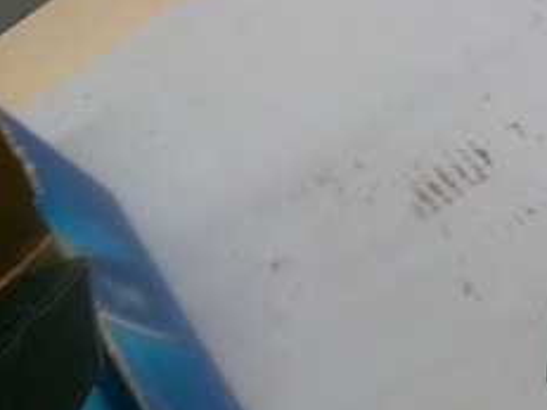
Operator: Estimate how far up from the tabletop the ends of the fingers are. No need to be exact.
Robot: About 28 centimeters
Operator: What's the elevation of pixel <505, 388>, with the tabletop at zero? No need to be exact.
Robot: About 0 centimeters
